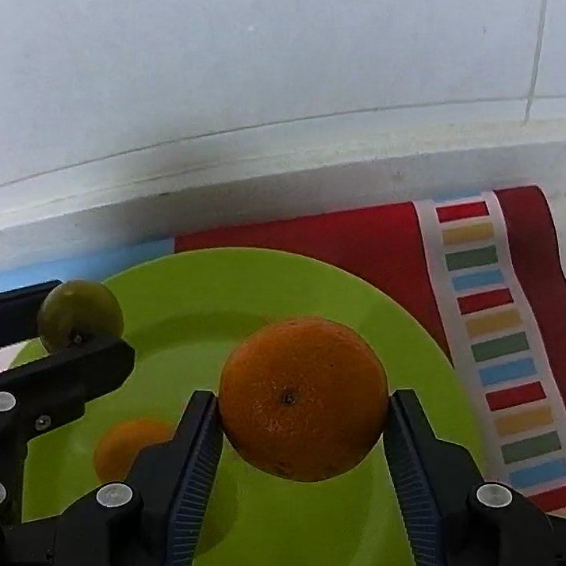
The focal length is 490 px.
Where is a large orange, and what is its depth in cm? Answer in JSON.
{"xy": [302, 392], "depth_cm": 10.5}
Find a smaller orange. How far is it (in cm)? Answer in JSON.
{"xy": [126, 439], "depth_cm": 16.9}
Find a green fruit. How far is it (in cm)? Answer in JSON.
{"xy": [78, 311], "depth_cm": 13.7}
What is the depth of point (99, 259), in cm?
25.9
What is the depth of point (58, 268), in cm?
26.0
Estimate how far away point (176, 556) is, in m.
0.070
